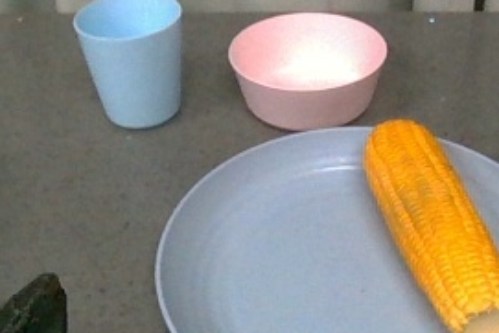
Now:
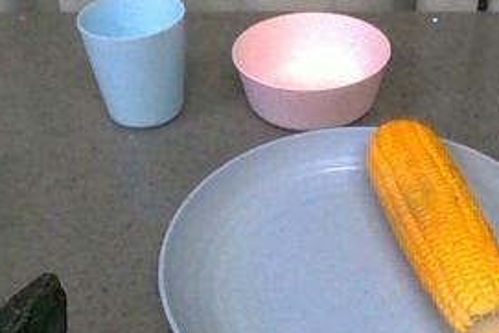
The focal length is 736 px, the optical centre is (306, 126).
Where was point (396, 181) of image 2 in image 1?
[392, 180]
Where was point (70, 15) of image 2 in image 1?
[67, 16]
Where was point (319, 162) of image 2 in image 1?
[316, 162]
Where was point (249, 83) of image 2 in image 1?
[246, 84]
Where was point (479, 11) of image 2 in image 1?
[476, 11]
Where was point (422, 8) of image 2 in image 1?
[419, 8]
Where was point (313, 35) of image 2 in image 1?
[310, 36]
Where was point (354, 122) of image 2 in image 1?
[350, 122]
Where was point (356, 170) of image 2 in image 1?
[352, 169]
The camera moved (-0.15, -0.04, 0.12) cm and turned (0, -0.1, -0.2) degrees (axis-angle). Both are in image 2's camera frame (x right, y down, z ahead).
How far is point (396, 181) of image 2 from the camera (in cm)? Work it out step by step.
Match in image 1: (392, 180)
Lens distortion: small
Corrected for the turn = (392, 180) rotated by (0, 0.1, 0.2) degrees = (393, 180)
Disparity in x = 393 − 396 = -3 px, too small to triangulate
Estimated depth ≈ 42.6 cm
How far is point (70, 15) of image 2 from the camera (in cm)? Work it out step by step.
Match in image 1: (67, 16)
Lens distortion: small
Corrected for the turn = (67, 16) rotated by (0, 0.1, 0.2) degrees = (69, 15)
Disparity in x = 69 − 70 = -1 px, too small to triangulate
Estimated depth ≈ 72.6 cm
